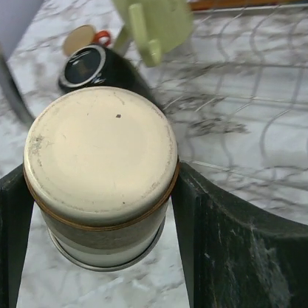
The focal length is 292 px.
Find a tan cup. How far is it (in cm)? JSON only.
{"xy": [100, 145], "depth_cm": 11.8}
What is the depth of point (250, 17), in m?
0.40
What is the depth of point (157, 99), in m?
0.41
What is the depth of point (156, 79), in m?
0.43
